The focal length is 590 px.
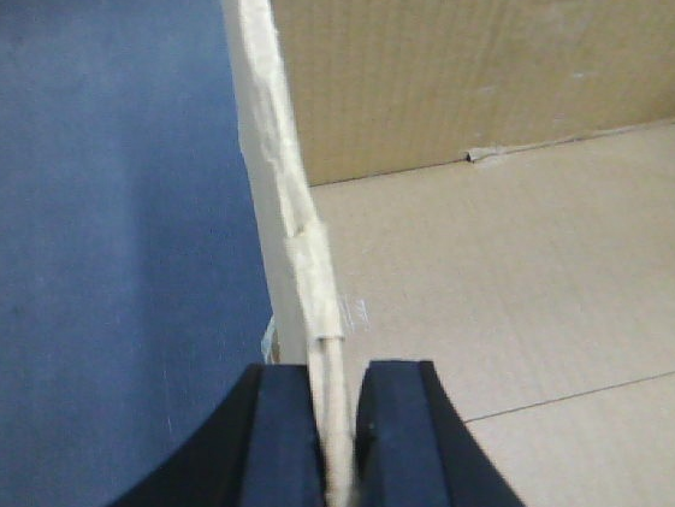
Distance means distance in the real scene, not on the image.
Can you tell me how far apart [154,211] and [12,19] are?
0.975ft

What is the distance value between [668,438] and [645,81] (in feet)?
0.615

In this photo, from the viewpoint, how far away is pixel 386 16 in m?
0.243

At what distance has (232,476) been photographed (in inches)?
2.89

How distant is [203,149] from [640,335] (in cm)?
37.7

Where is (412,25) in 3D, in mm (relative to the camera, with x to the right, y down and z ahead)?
(32, -97, 250)

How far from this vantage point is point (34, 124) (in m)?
0.562

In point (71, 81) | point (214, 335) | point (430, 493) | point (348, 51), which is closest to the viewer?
point (430, 493)

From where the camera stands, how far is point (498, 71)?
0.288 metres

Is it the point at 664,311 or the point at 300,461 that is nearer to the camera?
the point at 300,461

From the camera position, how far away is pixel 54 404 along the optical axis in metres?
0.447

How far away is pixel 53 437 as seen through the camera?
1.432 ft

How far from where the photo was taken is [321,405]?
9.2cm

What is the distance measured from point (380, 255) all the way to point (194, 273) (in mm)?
205

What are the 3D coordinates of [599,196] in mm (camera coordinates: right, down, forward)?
(153, -33, 350)

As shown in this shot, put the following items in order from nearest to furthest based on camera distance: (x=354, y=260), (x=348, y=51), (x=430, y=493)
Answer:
(x=430, y=493)
(x=348, y=51)
(x=354, y=260)

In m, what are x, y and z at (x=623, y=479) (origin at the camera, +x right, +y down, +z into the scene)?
(0.132, 0.104, 0.283)

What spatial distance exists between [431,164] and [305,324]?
26.2cm

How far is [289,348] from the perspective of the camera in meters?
0.136

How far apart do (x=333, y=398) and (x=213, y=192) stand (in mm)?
426

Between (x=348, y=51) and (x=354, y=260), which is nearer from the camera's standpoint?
(x=348, y=51)

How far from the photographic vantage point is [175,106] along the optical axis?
22.53 inches

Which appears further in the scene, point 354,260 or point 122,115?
point 122,115
